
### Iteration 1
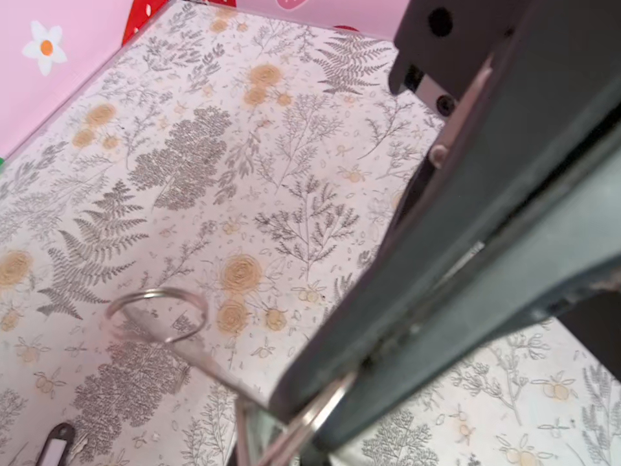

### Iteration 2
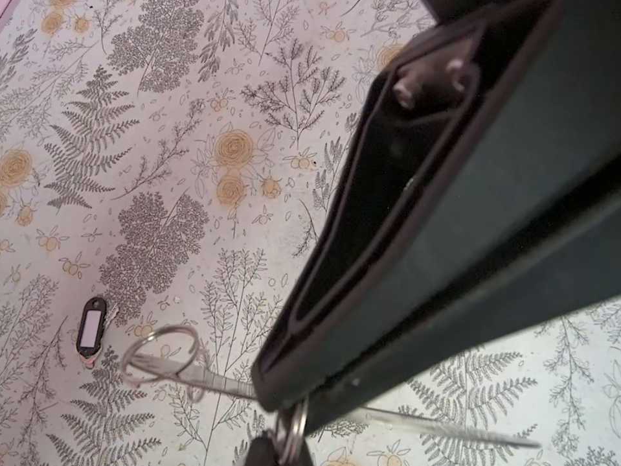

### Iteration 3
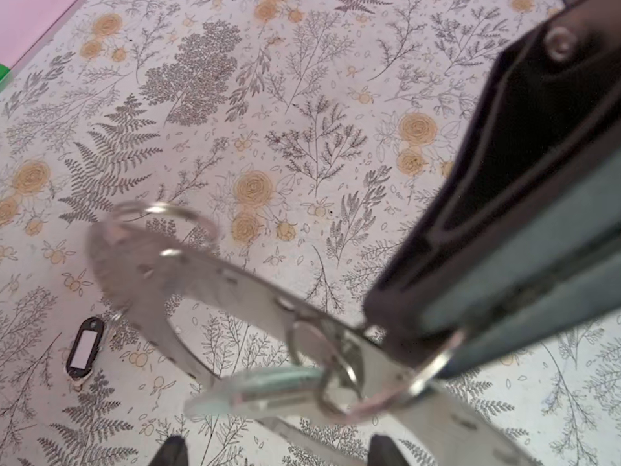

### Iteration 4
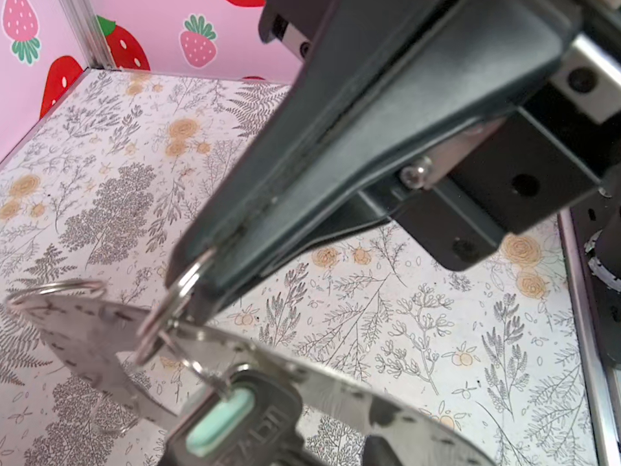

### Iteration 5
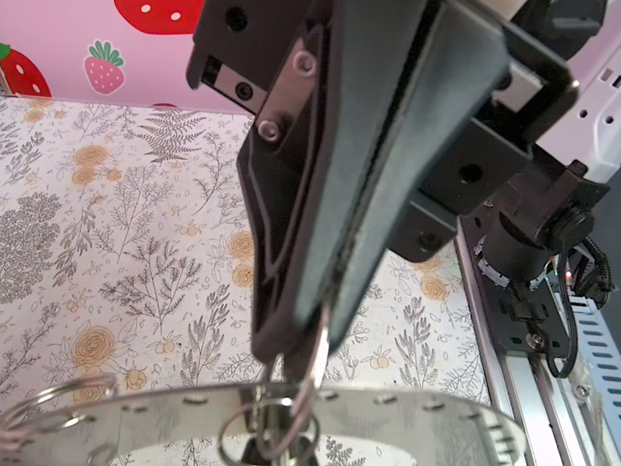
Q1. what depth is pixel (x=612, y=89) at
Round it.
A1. It's about 35 centimetres away.

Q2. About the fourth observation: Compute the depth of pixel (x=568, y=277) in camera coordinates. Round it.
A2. Roughly 45 centimetres.

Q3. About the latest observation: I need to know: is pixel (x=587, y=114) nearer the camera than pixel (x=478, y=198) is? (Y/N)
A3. N

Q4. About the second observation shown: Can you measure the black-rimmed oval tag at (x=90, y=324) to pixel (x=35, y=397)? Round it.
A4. Looks like 7 centimetres.

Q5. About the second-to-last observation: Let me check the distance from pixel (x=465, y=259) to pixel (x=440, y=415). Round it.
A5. Around 28 centimetres, point to point.

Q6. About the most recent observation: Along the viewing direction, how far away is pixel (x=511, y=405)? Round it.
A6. Around 41 centimetres.

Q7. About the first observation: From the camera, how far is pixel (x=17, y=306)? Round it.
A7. 40 centimetres from the camera.

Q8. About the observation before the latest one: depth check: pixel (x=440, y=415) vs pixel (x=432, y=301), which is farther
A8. Pixel (x=432, y=301) is further.

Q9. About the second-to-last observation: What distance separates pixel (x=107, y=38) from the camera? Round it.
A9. Roughly 74 centimetres.

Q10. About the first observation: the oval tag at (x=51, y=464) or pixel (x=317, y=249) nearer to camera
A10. It looks like the oval tag at (x=51, y=464) is nearer.

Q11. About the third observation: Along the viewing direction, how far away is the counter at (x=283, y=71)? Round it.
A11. Approximately 49 centimetres.

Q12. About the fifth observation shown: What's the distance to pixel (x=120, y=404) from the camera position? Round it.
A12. Estimated at 9 centimetres.

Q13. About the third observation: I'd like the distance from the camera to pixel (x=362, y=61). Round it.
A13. Depth: 50 centimetres.

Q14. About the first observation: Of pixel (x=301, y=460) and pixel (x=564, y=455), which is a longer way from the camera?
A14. Pixel (x=564, y=455) is further.

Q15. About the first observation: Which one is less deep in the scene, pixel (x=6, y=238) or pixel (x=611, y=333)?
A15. Pixel (x=611, y=333) sits closer.

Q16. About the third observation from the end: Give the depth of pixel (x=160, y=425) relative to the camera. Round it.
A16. That's 35 centimetres.

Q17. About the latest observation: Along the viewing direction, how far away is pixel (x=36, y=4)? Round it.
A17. The camera is 61 centimetres from pixel (x=36, y=4).

